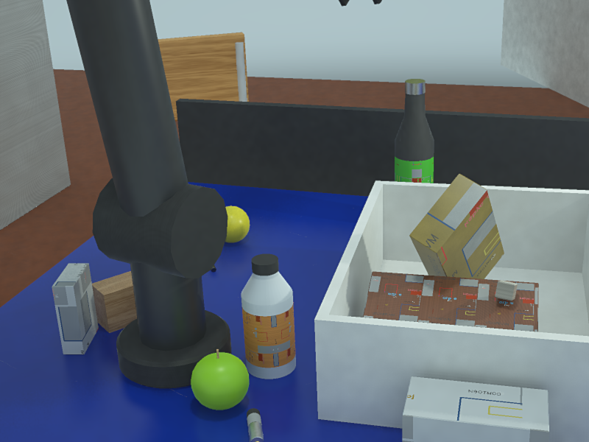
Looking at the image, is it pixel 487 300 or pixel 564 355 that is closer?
pixel 564 355

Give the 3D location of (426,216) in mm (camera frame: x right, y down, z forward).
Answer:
(150, -5, 982)

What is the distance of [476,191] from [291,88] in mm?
4684

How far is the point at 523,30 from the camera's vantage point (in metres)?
5.556

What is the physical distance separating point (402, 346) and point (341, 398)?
0.305ft

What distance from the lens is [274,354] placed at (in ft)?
3.194

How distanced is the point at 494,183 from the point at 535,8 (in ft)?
13.830

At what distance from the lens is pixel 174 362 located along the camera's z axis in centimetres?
96.3

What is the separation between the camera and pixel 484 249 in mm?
1065

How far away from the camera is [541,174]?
148.0 cm

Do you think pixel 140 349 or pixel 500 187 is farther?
pixel 500 187

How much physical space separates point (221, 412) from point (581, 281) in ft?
1.759

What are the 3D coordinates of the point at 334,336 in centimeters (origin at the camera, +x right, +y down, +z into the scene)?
(4.0, 11.6, 86.7)

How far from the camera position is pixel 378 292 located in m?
0.998

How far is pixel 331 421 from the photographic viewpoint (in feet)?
2.980

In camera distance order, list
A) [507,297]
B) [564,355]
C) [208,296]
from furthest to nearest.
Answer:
[208,296], [507,297], [564,355]

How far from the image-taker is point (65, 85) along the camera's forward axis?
5.913 m
